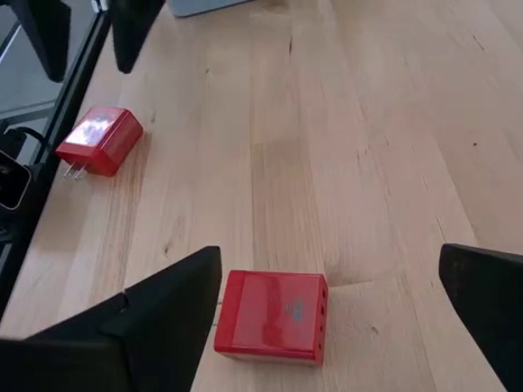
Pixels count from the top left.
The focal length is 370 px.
Input: Suppose someone exchanges the positions of the red plug-like block at <273, 311> and the red plug block at <94, 149>; where would the red plug block at <94, 149> sit relative to the red plug-like block at <273, 311> in the photo, right or left?
Output: right
Input: Were the two exactly the same model, which would appear tinier in this gripper's view, the red plug-like block at <273, 311> or the red plug block at <94, 149>?
Output: the red plug block
Input: Relative to the red plug-like block at <273, 311>, does the red plug block at <94, 149> belong to the background or the foreground of the shot?
Output: the background
Input: If you had to point to where the red plug block at <94, 149> isn't, would you point left or right of centre?
Output: right
